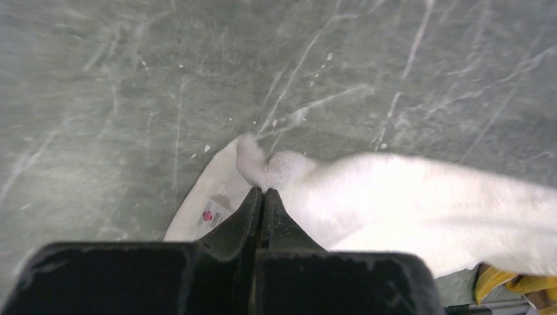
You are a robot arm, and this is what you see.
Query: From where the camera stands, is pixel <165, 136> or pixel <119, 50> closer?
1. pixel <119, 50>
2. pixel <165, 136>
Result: 1
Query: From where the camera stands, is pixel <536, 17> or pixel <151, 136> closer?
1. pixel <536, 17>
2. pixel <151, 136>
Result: 2
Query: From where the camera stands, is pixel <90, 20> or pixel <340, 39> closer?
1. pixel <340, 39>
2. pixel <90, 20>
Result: 2
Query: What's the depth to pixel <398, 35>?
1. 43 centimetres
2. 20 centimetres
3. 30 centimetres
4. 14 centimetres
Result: 3
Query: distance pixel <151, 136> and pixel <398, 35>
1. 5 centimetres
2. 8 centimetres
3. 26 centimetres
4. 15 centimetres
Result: 3
